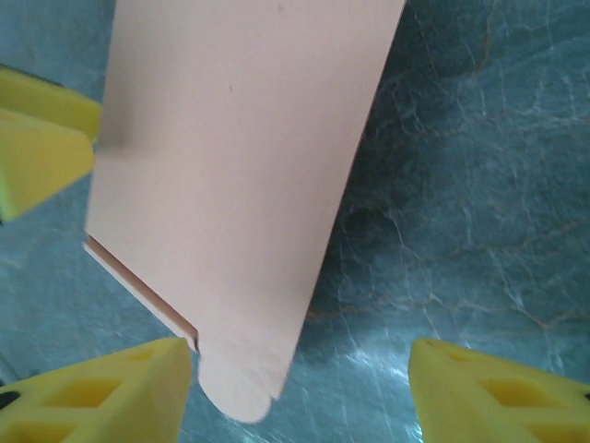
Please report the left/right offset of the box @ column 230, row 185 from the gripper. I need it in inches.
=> 1.0 inches to the left
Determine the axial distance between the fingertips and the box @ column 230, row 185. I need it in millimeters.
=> 51 millimeters
